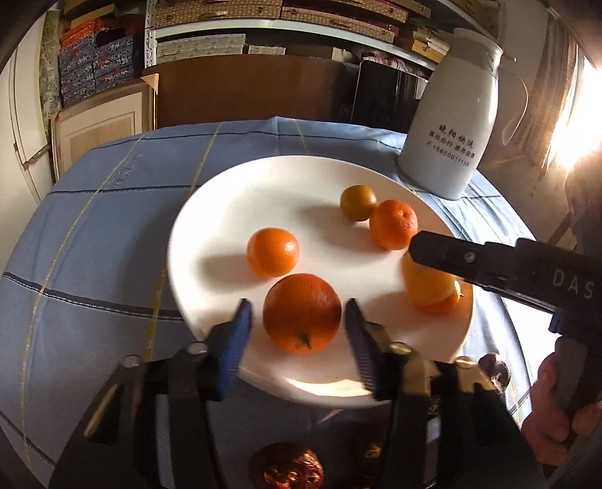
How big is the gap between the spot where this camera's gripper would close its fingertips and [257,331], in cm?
3.3

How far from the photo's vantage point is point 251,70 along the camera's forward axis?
0.747 m

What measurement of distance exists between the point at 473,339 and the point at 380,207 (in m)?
0.159

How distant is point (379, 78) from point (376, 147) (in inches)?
27.36

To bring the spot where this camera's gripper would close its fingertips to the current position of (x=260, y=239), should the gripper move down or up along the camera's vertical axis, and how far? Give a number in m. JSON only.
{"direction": "up", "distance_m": 0.041}

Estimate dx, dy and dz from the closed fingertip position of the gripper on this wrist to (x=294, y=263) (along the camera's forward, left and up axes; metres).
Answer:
(0.033, 0.002, 0.024)

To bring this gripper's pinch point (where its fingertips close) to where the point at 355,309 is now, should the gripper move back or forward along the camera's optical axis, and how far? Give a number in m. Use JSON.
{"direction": "back", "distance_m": 0.028}

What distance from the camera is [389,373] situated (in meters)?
0.066

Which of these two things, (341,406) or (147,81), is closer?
(341,406)

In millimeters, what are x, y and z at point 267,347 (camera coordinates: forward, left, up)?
(133, 19, -61)

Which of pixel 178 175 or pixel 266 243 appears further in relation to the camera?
pixel 178 175

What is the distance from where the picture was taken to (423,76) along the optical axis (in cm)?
90.8

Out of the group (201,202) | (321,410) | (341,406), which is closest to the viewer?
(341,406)

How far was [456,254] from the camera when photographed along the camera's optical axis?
9.5cm

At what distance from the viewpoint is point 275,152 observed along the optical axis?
335mm

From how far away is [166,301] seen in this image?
155mm

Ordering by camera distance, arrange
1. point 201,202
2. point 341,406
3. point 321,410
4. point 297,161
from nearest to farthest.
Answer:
1. point 341,406
2. point 321,410
3. point 201,202
4. point 297,161

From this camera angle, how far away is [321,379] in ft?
0.396

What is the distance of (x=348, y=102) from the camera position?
911 millimetres

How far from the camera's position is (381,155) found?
0.385 meters

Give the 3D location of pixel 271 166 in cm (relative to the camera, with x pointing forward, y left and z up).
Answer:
(24.6, 2.9, 9.1)

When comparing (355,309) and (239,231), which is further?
(239,231)

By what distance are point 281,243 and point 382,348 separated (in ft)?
0.329

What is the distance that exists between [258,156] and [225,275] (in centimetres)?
21.9

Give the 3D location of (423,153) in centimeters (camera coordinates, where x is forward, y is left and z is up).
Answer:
(31.1, -20.2, 15.2)

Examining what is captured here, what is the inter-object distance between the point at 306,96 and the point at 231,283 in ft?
3.261

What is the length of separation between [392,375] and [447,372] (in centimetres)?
2.2
